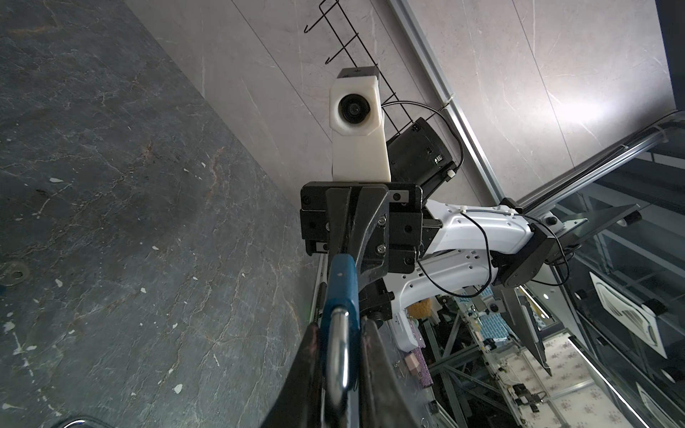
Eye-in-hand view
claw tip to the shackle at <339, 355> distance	2.7 centimeters.
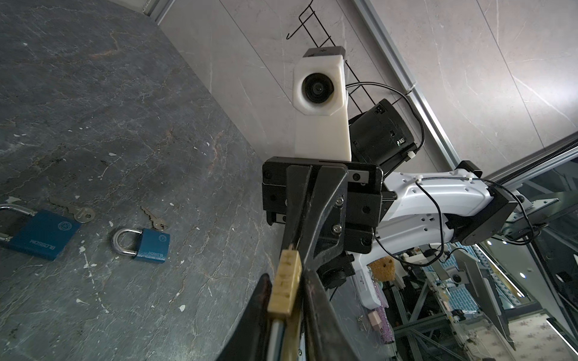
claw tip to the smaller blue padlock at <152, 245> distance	24.6 centimeters.
